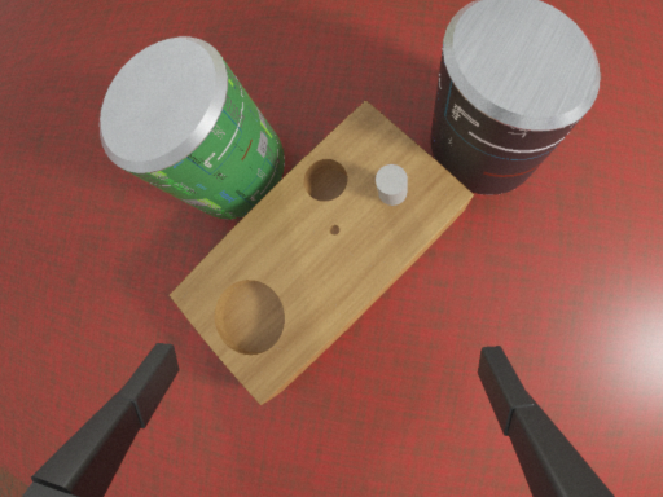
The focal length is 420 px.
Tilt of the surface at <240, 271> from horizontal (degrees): 0
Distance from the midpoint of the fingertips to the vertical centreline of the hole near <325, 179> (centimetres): 9.1
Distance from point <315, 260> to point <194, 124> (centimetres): 9.7
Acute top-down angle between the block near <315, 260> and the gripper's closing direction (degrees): 44
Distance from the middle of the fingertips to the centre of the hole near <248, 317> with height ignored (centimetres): 6.1
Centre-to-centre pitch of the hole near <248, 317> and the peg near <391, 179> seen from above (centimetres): 10.6
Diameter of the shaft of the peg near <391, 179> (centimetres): 1.6
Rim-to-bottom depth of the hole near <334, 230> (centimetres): 0.3
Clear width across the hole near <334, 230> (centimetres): 0.6
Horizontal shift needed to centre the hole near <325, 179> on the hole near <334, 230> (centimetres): 2.9
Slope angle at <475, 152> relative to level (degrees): 90
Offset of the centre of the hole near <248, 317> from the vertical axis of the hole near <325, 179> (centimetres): 8.8
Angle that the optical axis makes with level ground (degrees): 78
